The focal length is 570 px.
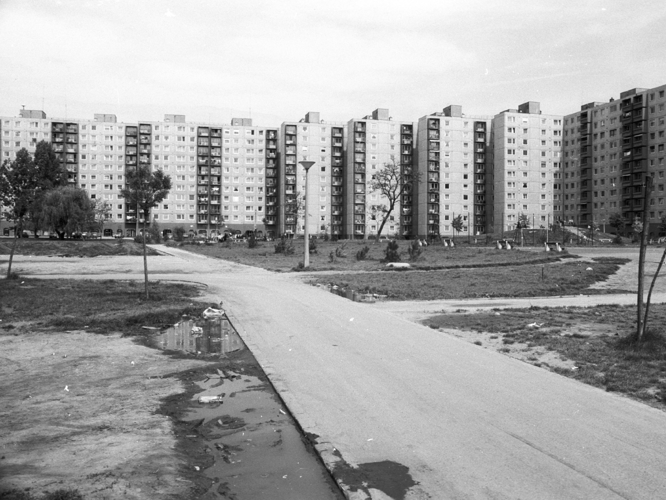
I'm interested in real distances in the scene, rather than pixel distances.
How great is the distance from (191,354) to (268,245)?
61884 millimetres

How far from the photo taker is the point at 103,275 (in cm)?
2567

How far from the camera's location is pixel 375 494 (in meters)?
4.40

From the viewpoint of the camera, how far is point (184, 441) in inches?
221

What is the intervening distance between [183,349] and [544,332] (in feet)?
23.0

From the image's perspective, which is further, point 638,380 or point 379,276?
point 379,276

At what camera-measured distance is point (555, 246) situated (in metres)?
48.9

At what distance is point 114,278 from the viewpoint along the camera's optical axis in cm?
2425

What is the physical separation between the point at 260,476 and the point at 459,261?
29.4 meters

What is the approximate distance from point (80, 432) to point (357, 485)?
2.92 metres

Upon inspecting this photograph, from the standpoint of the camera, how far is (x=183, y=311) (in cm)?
1434

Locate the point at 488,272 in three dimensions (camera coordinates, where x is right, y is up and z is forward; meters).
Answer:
(7.09, -1.05, 25.77)

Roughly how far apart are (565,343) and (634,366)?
1.77m

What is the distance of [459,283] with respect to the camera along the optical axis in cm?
2188

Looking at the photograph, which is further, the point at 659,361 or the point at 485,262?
the point at 485,262

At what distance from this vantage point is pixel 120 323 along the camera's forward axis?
1246 cm

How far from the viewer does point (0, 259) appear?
38.6m

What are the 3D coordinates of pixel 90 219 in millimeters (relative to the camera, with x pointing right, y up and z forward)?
(-32556, 4084, 77438)

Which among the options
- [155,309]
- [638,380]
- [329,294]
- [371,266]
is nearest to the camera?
[638,380]

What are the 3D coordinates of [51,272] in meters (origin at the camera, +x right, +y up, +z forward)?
(-13.30, -1.08, 27.33)

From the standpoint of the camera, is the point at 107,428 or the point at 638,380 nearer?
the point at 107,428

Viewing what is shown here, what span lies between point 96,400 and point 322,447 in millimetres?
3138

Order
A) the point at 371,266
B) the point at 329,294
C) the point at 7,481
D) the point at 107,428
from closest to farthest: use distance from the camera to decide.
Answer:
1. the point at 7,481
2. the point at 107,428
3. the point at 329,294
4. the point at 371,266
